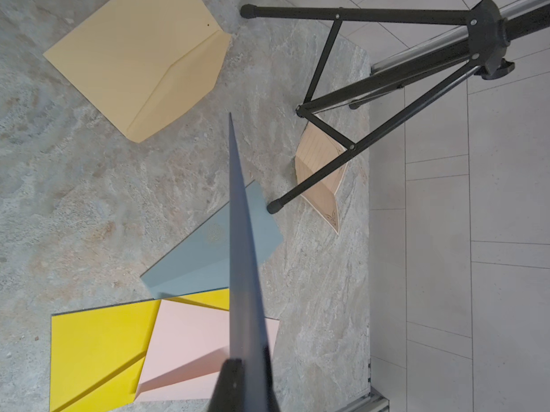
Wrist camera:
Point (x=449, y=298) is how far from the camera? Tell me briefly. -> 63.3 cm.
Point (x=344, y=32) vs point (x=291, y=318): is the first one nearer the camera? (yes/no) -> No.
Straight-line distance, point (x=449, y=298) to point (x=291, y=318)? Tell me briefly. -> Roughly 34.0 cm in a straight line.
